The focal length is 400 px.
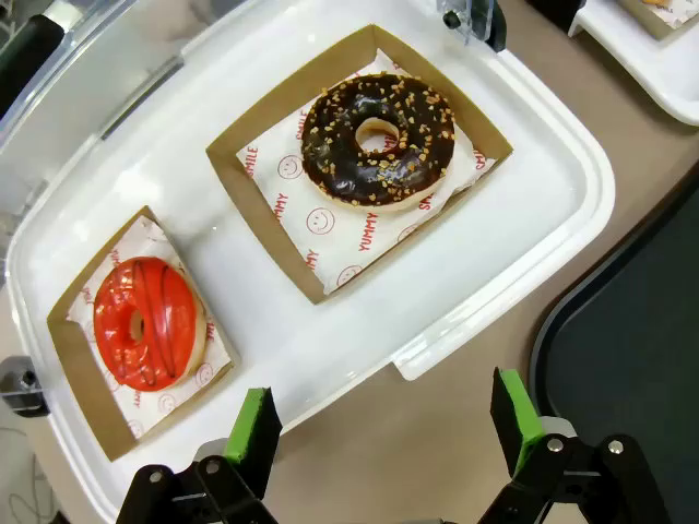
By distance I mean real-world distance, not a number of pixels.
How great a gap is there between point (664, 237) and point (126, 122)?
1.396 ft

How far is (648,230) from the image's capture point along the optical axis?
203 millimetres

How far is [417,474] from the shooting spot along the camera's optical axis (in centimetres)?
22.1

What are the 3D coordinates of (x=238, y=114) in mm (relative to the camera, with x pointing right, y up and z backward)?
(-84, 117, -278)

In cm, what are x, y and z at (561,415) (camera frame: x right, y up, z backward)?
(13.1, -9.1, -20.8)

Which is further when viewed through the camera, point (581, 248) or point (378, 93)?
point (378, 93)

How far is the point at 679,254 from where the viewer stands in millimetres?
202

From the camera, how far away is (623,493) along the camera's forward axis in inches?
2.55

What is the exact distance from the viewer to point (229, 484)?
0.271ft

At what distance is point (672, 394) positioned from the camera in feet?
0.629

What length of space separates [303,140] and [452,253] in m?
0.112

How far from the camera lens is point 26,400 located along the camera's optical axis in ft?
0.748

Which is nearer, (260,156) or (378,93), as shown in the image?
(378,93)

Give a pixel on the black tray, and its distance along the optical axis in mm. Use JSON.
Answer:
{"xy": [644, 361], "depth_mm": 200}

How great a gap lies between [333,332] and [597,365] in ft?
0.552

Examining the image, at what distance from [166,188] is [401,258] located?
0.618 ft

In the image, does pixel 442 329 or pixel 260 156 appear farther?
pixel 260 156

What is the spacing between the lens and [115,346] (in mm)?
230
